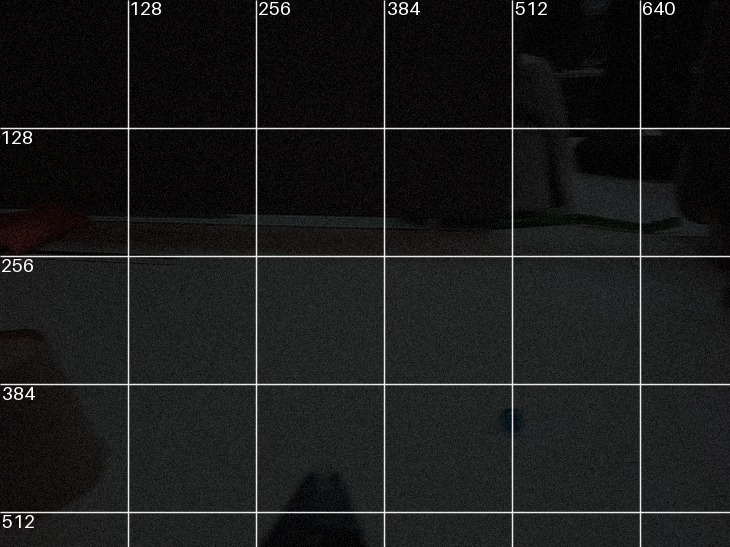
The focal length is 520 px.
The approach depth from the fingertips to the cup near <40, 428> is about 13.9 cm.
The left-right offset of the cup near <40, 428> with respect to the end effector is 18.1 cm left.
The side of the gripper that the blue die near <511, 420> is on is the right.
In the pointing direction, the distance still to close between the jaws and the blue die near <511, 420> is 18.4 cm.
